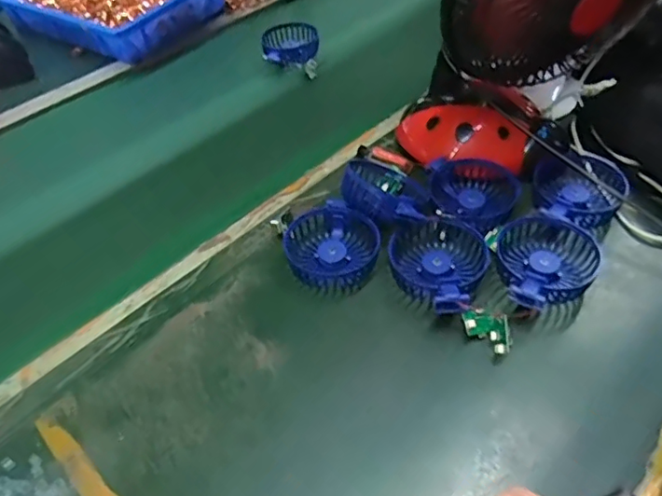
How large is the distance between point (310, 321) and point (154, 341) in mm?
138

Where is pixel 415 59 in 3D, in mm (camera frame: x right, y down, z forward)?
(167, -374, 1093)

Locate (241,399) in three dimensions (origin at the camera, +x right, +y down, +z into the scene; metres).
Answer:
(-0.073, 0.122, 0.446)

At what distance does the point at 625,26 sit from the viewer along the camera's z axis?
490 millimetres

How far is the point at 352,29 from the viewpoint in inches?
42.19

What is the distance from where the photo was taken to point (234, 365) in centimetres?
46.8

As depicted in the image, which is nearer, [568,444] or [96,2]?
[568,444]

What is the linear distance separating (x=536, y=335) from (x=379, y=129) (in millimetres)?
327

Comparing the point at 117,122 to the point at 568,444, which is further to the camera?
the point at 117,122

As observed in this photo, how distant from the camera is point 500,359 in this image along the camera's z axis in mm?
459

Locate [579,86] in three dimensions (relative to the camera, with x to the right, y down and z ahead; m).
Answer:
(0.314, -0.204, 0.696)

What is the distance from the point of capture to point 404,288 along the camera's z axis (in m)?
0.505

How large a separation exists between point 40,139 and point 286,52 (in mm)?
382

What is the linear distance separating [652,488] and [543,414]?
0.271 feet

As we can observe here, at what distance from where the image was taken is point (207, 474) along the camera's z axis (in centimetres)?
40.9

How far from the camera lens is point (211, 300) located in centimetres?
51.7

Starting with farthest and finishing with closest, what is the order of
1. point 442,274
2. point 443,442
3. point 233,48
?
point 233,48 > point 442,274 > point 443,442

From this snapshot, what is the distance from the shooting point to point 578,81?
0.699m

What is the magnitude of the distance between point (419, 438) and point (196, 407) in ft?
0.583

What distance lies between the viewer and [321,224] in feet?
1.829

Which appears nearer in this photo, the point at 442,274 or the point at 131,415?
the point at 131,415

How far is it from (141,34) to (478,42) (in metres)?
0.563

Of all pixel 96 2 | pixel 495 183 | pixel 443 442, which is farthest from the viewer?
pixel 96 2
